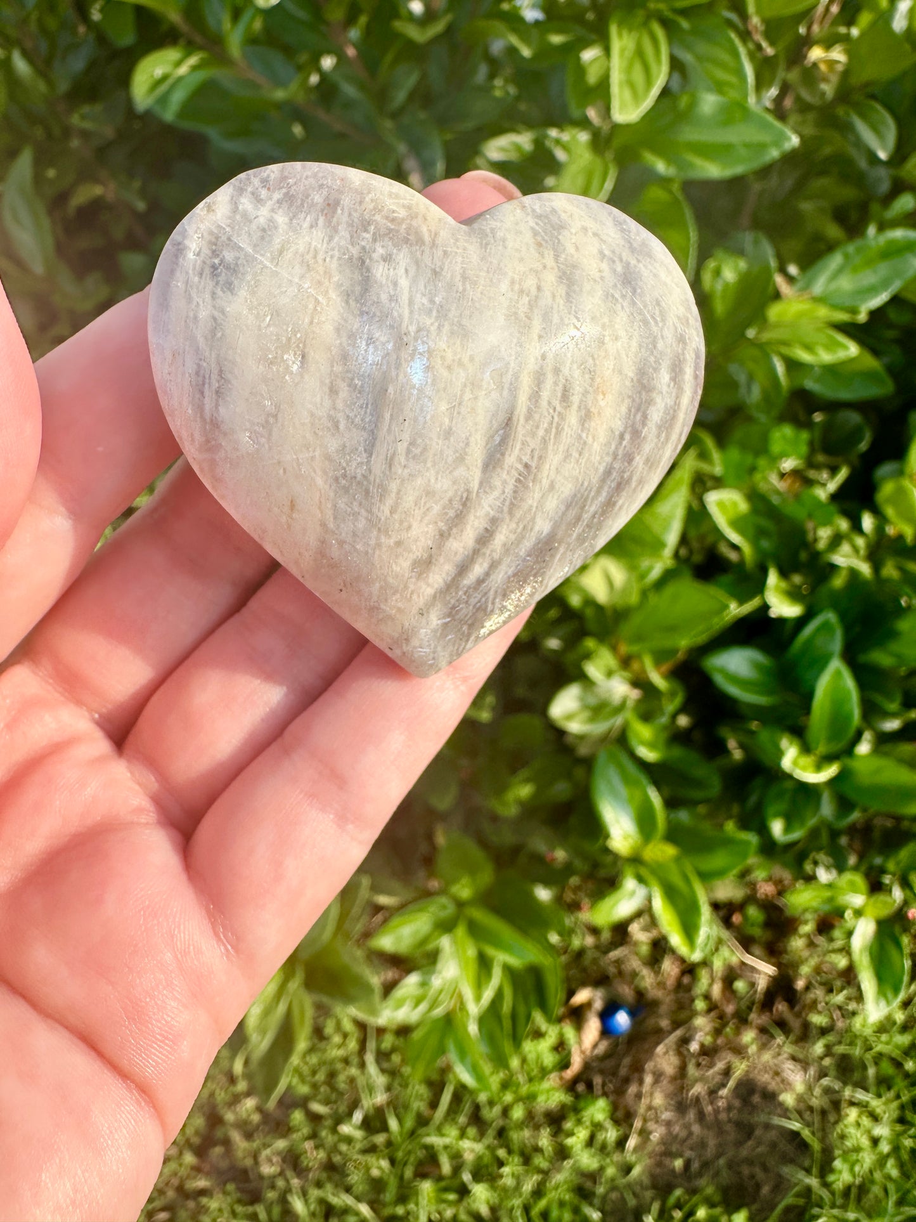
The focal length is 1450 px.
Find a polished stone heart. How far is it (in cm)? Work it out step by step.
Position in the image: (423, 387)
Endpoints: (149, 319), (677, 451)
Apparent span = √((677 - 149)² + (451 - 319)²) = 544 px
Actual span ≈ 6.2 cm
Depth = focal length × actual span / apparent span = 1450 × 6.2 / 544 = 16.5 cm
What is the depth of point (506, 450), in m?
0.17
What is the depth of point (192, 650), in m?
0.20
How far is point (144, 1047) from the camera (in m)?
0.17
